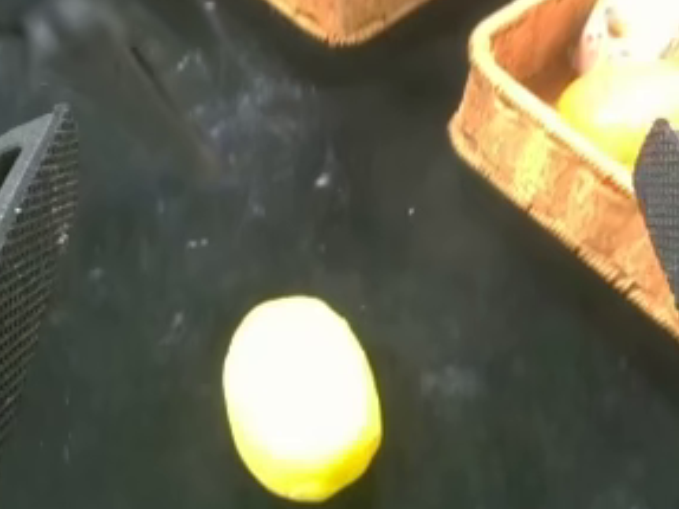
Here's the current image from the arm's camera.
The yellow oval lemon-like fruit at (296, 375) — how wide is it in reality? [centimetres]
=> 5.8
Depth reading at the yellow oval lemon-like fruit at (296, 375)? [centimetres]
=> 30.3
